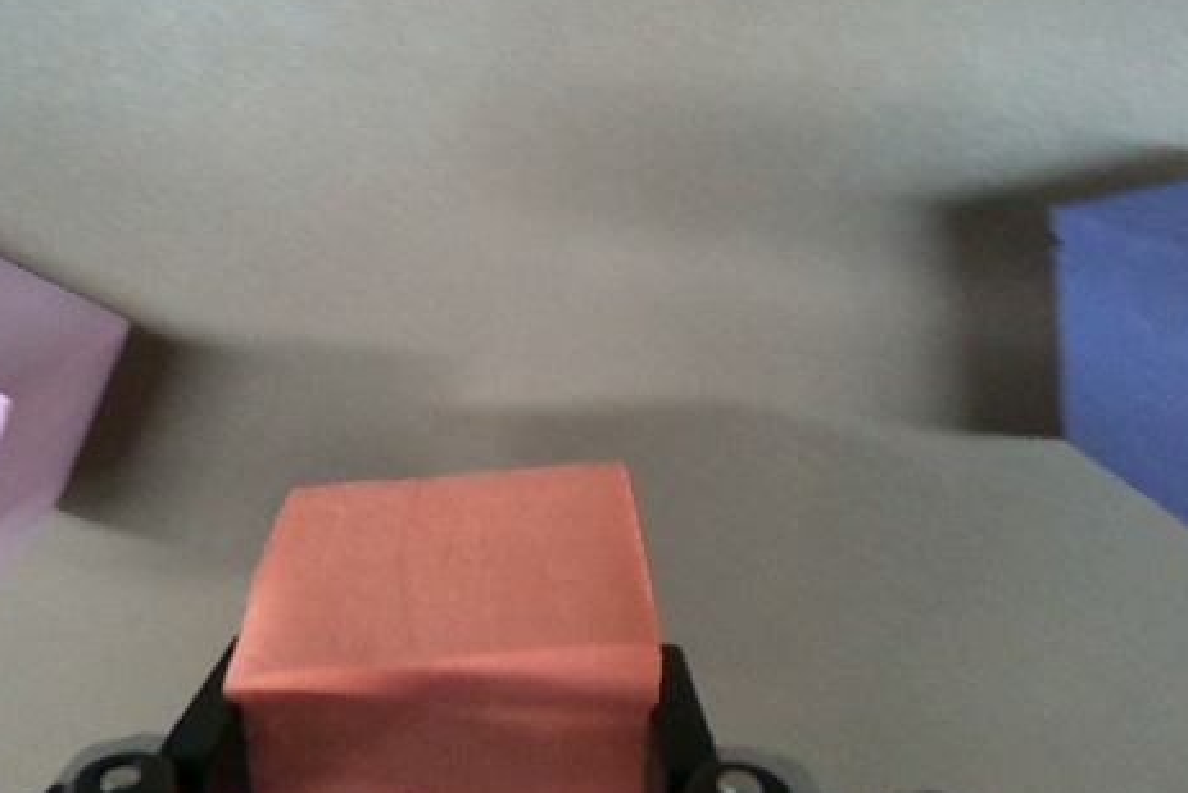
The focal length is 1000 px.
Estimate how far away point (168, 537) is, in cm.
26.8
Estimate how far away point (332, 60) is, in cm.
23.4
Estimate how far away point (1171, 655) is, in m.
0.273
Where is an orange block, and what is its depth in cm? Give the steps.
Location: (445, 673)
Edge pixels: (245, 707), (650, 707)
Size in pixels = 650 - 245 = 405 px
Actual size: about 5.7 cm
Depth = focal length * actual size / size in pixels = 1000 * 5.7 / 405 = 14.1 cm
